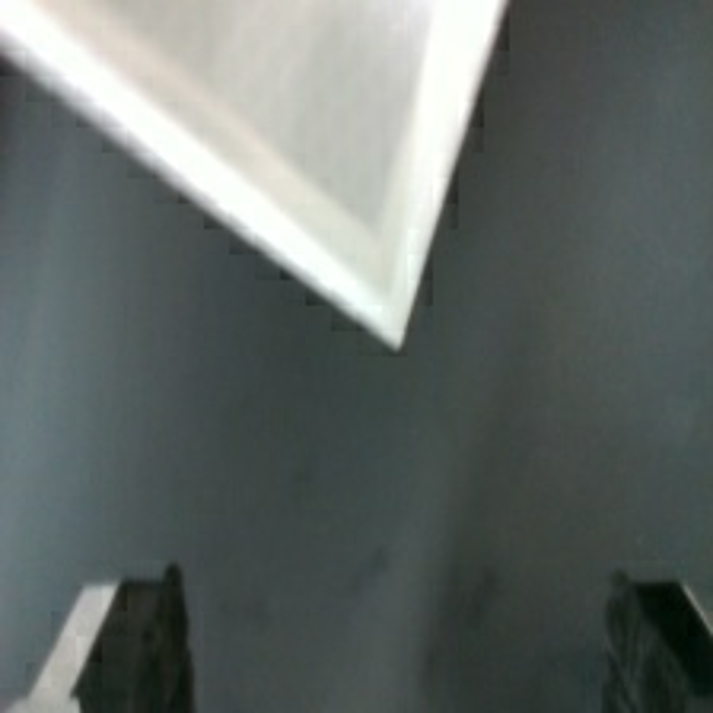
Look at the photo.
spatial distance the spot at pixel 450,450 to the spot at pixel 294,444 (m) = 0.051
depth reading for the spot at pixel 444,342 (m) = 0.158
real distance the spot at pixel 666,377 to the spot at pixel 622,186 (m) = 0.041
